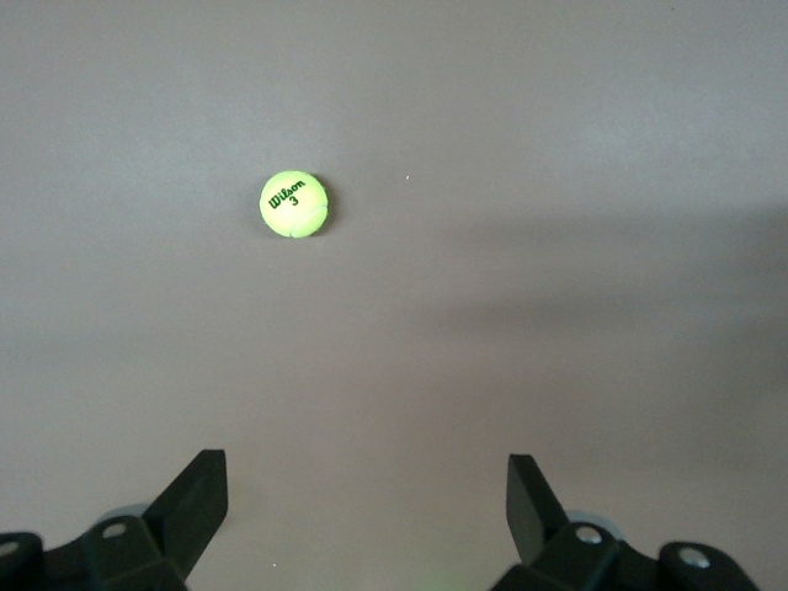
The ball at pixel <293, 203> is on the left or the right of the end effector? Left, judging by the image.
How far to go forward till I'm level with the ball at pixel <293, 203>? Approx. 316 millimetres.
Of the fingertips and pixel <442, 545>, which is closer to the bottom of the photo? Pixel <442, 545> is closer to the bottom edge than the fingertips.
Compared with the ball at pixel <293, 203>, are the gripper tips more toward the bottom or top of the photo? The gripper tips are closer to the bottom edge than the ball at pixel <293, 203>.
